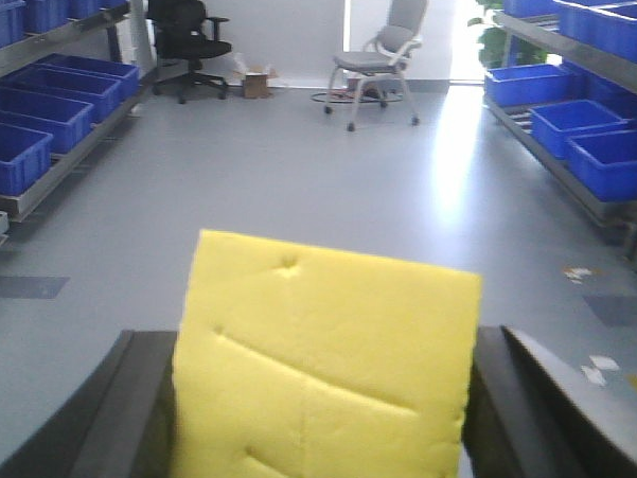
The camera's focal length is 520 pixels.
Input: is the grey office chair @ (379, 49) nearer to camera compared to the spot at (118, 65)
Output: No.
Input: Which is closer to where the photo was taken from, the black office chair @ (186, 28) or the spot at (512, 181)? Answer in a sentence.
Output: The spot at (512, 181) is the nearer one.
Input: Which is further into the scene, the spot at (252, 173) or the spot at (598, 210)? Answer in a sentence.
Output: The spot at (252, 173) is further.
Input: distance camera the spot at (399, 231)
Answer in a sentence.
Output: Its depth is about 233 centimeters.
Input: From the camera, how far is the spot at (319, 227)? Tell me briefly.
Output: About 237 centimeters.
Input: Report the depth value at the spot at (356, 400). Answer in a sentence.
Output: The spot at (356, 400) sits about 9 centimeters away.
